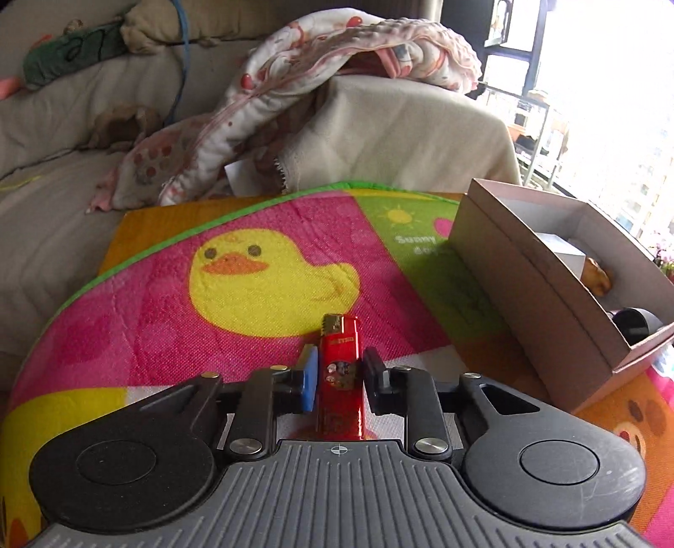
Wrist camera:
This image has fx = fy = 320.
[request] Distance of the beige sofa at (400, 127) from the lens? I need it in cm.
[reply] 33.6 cm.
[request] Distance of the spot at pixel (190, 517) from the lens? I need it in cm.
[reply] 3.8 cm.
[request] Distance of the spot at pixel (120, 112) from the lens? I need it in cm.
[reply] 56.9 cm.
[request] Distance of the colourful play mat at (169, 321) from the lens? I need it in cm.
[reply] 17.1 cm.
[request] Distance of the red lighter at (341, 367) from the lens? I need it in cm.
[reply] 13.9 cm.
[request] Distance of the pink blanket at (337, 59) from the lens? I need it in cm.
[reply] 30.1 cm.
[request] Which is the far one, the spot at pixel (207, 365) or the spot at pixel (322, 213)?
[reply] The spot at pixel (322, 213).
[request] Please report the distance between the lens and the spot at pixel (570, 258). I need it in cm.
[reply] 21.3 cm.
